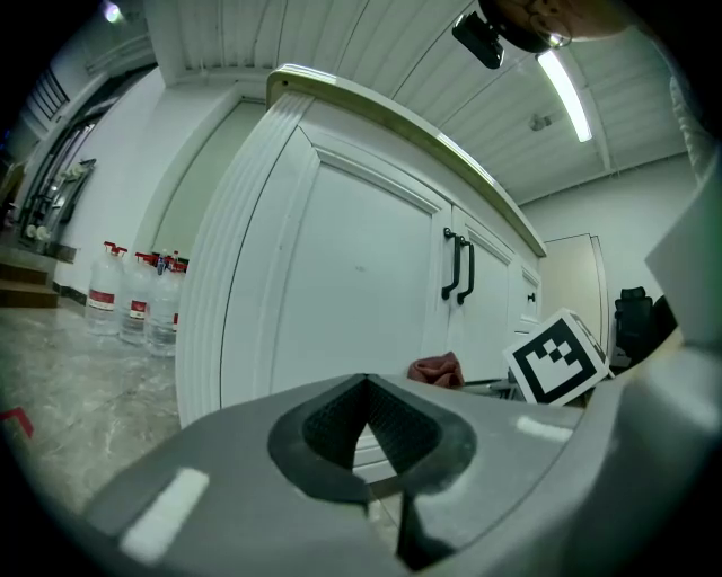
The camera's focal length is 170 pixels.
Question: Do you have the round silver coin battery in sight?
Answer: No.

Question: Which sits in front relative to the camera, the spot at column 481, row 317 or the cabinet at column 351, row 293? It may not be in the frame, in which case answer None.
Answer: The cabinet at column 351, row 293.

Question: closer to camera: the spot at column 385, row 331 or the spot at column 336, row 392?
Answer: The spot at column 336, row 392.

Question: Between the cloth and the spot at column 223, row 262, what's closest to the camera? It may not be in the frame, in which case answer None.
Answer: The spot at column 223, row 262.

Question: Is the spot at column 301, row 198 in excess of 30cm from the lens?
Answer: No.

